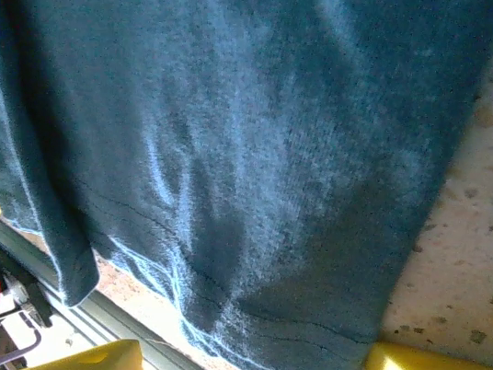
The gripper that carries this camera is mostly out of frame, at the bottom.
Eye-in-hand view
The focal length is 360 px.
How much space is there between your fingertips and the fabric at pixel column 248, row 150? Tell me briefly.
=> 5.2 cm from the fingertips.
